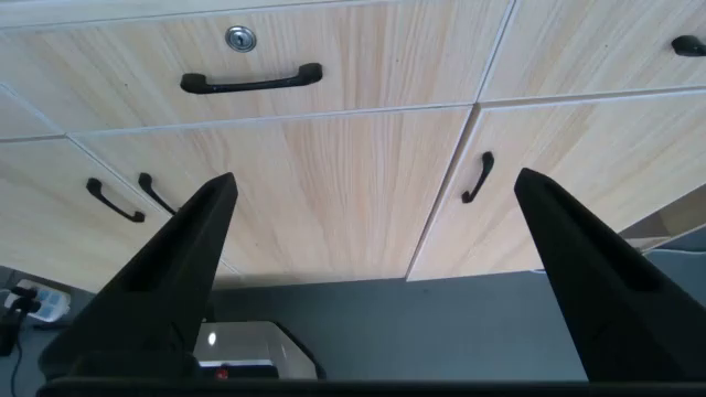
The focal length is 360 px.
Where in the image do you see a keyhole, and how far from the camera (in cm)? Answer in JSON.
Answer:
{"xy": [239, 40], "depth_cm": 30.2}

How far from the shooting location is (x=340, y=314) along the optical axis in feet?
3.477

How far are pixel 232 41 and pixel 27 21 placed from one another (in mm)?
145

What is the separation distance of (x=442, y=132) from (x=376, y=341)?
755 millimetres

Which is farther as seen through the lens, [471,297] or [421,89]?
[471,297]

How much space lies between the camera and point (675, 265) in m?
1.175

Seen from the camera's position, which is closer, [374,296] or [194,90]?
[194,90]

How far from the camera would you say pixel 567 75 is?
1.311 ft

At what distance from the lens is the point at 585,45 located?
1.189 ft

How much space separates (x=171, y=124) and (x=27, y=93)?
121 mm

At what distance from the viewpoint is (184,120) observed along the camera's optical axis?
0.391 meters

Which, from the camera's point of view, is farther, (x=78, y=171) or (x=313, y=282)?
(x=313, y=282)

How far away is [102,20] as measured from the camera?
270 millimetres

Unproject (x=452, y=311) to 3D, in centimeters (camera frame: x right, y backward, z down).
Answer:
(29.5, -107.2, 34.1)

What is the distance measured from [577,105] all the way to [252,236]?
60.6 centimetres

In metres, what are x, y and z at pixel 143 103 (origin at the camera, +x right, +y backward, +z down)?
(-0.209, -0.359, -0.094)

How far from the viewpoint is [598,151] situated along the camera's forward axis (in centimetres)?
55.6

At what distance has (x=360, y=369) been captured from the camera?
3.303ft
